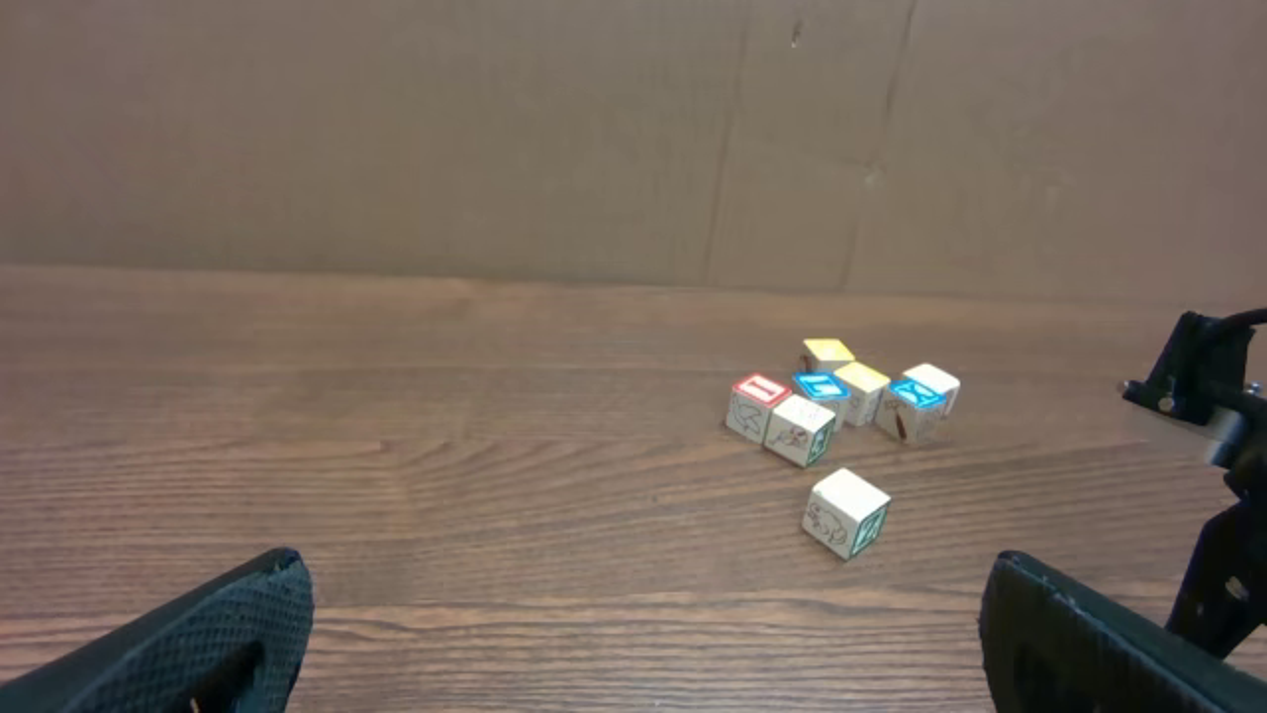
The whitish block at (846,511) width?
about 4 cm

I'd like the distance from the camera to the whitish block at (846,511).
about 33 cm

